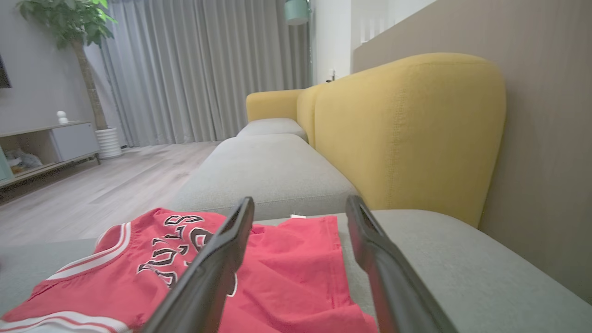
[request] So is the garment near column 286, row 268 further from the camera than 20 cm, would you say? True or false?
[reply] True
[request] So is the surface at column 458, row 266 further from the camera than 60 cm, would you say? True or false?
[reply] False
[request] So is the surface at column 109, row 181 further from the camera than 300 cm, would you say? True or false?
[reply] False
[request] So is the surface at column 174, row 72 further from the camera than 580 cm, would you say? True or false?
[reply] False
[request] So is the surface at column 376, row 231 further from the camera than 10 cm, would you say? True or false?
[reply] False
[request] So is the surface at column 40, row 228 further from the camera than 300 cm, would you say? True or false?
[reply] False
